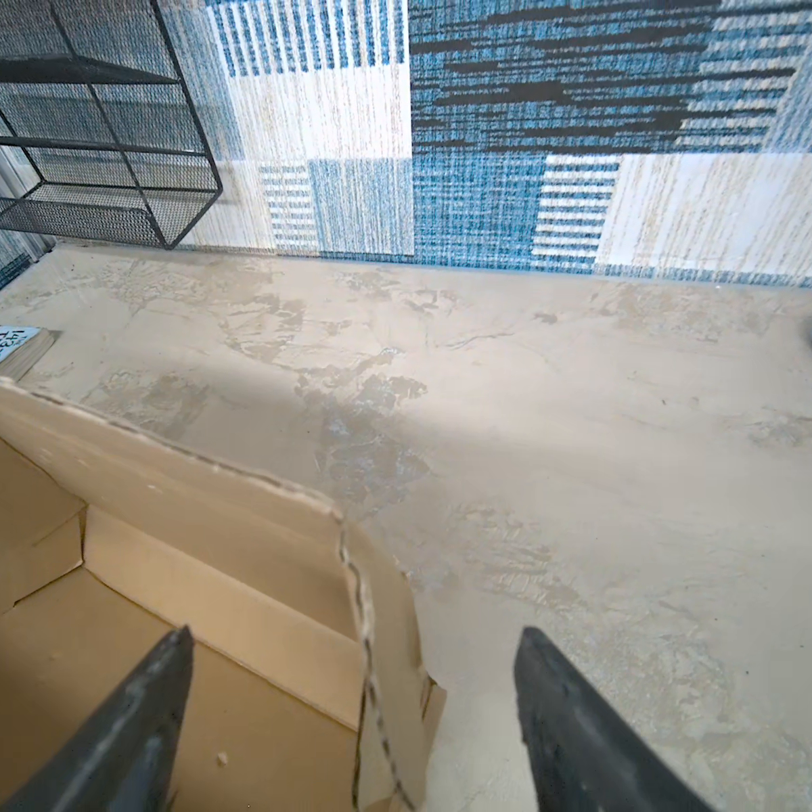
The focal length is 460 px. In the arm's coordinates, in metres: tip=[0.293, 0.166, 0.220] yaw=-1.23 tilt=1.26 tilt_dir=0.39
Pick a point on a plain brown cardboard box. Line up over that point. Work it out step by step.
Plain brown cardboard box: at (298, 686)
Going straight down, the gripper lands at: (402, 802)
Error right in the image ≈ -0.054 m
Error up in the image ≈ 0.048 m
Image right, in the arm's axes = (cos(yaw), sin(yaw)) = (cos(-1.23), sin(-1.23)) = (0.334, -0.942)
Image up, in the arm's axes = (-sin(yaw), cos(yaw)) = (0.942, 0.334)
Move = error right · image right + error up · image up = -0.054 · (0.334, -0.942) + 0.048 · (0.942, 0.334) = (0.027, 0.067) m
New position = tip + move = (0.293, 0.166) + (0.027, 0.067) = (0.320, 0.233) m
Length of the move = √(0.027² + 0.067²) = 0.072 m
Lined up to begin with (within 0.02 m)? 0.072 ≥ 0.02, so no
